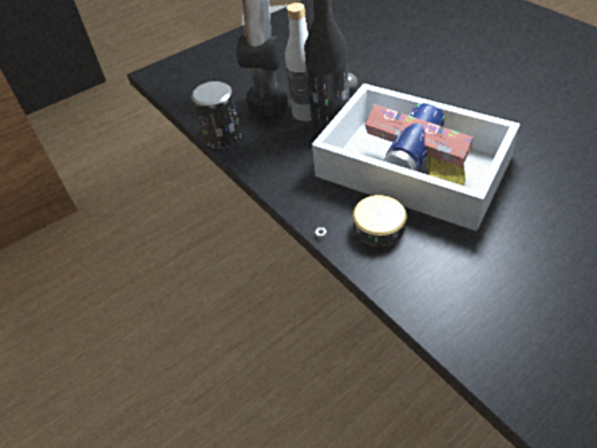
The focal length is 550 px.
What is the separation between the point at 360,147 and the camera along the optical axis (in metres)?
1.035

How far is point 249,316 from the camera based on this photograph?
176.4 centimetres

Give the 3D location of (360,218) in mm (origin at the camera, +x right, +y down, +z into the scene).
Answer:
(100, -10, 873)

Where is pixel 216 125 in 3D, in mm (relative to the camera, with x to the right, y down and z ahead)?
(-152, -186, 1030)

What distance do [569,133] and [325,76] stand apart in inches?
18.75

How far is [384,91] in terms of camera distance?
1027 mm

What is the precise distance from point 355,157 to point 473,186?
0.214m

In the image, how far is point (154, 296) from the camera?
6.082 feet

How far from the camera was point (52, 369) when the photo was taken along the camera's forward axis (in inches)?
67.48

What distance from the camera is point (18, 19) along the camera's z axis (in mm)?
2354

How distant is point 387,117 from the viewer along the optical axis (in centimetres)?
94.0

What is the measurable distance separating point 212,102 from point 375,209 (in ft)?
1.181

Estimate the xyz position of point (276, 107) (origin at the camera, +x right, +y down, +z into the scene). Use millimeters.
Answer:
(-44, -239, 1116)

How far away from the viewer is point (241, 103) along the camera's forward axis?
1.171m

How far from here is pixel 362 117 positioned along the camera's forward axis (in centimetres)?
106.6
